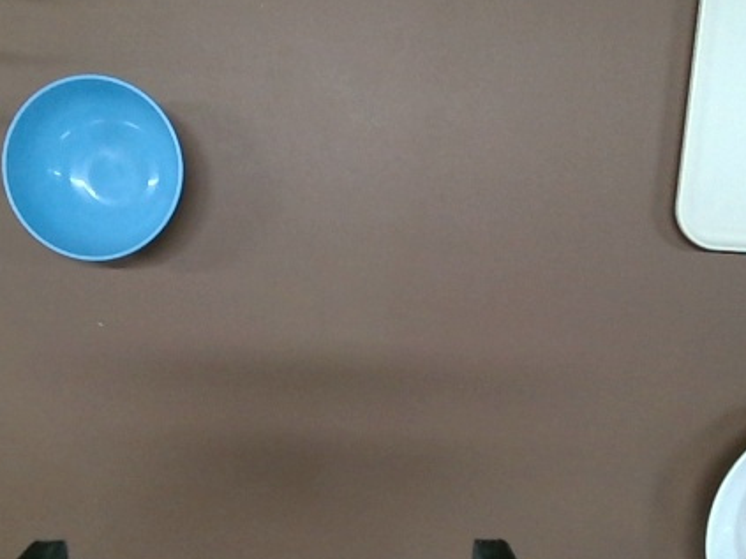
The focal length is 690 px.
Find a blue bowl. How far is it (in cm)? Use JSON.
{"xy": [92, 166], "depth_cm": 53.7}
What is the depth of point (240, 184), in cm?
54.5
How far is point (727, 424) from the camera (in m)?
0.555
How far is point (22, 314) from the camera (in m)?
0.563
